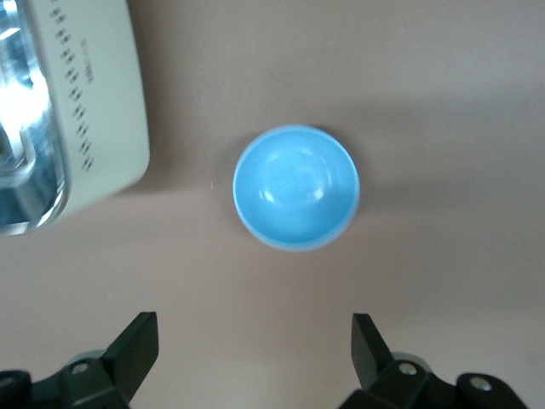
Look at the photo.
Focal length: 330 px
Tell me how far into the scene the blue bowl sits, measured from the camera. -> About 15.2 in
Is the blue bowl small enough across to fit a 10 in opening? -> Yes
